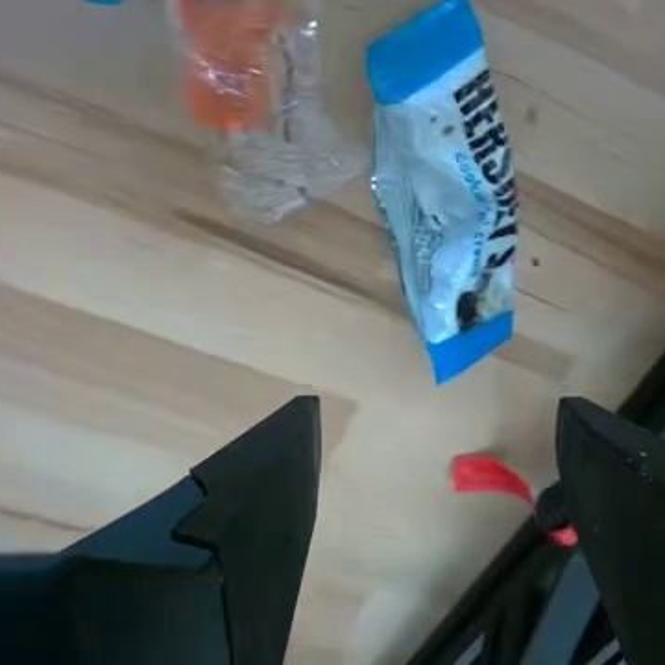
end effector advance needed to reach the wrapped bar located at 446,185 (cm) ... 5
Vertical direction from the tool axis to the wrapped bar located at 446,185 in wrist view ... up
